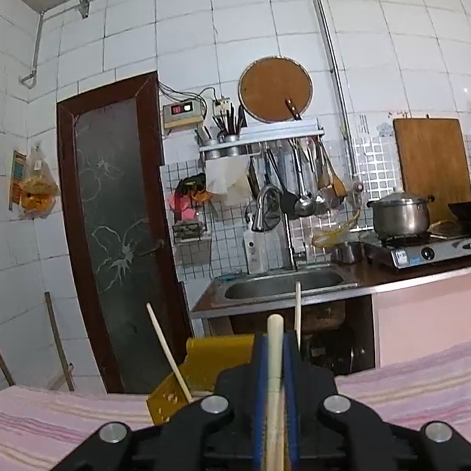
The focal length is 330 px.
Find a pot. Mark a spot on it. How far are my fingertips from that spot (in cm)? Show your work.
Where the fingertips would meet: pixel (275, 345), depth ≈ 12.9 cm
Pot: pixel (401, 213), depth ≈ 122.6 cm
Forward = object depth - fingertip depth = 122.6 - 12.9 = 109.7 cm
Right of the fingertips ≈ 50.3 cm
Down from the fingertips ≈ -19.8 cm
Total distance = √(forward² + right² + down²) = √(109.7² + 50.3² + (-19.8)²) = 122.3 cm
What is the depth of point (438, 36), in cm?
150.9
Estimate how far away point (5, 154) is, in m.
1.322
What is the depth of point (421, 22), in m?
1.495
